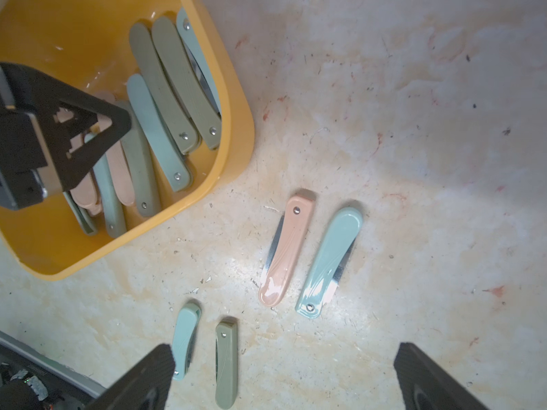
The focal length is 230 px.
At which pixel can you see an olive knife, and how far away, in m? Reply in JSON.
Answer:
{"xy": [226, 363], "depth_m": 0.234}

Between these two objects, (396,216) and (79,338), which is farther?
(79,338)

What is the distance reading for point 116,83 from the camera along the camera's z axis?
22.4cm

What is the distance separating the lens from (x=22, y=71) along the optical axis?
13.2cm

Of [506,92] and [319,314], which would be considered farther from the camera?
[319,314]

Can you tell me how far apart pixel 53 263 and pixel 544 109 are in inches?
15.03

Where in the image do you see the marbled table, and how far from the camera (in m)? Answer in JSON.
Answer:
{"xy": [459, 177], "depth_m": 0.151}

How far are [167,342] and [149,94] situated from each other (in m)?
0.24

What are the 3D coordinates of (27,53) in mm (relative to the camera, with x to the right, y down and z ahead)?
(-185, -107, 191)

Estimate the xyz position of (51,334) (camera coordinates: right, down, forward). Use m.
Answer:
(-0.314, 0.171, 0.336)

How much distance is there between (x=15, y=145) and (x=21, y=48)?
11.2 cm

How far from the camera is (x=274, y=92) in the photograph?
0.18 m

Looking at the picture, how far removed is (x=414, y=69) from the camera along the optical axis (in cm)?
15.1

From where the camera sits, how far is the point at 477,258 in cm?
15.5

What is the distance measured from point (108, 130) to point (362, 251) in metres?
0.22

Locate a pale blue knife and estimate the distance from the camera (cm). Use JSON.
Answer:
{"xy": [329, 258], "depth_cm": 18.1}

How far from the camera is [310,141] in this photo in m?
0.18

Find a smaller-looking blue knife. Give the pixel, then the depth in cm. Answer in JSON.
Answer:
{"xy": [185, 338], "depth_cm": 24.5}

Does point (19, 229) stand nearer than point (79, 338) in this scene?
Yes

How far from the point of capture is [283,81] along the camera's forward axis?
18.0 cm

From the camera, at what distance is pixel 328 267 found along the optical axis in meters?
0.18
